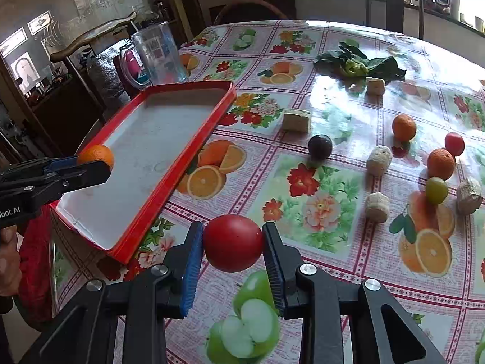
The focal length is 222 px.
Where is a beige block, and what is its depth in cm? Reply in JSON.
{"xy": [296, 121], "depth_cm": 25.4}
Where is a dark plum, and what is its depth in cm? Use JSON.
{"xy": [320, 147], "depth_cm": 21.8}
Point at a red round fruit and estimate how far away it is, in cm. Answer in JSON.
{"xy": [233, 243], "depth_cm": 10.3}
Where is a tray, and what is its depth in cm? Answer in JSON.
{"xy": [190, 154], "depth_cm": 25.3}
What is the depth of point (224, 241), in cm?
10.4
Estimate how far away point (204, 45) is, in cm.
49.6
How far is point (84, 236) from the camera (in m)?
0.188
